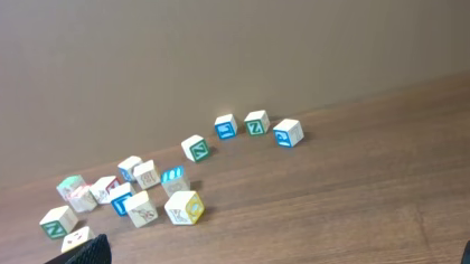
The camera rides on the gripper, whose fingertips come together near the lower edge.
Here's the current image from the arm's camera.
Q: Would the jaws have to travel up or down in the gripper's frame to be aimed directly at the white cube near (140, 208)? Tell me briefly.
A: Move down.
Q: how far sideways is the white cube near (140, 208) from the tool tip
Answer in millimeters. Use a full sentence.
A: The horizontal offset in the image from the tool tip to the white cube near (140, 208) is 186 mm to the left.
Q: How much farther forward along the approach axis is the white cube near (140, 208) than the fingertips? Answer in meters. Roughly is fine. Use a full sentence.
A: For the fingertips to be even with the white cube near (140, 208), the arm must advance 0.30 m.
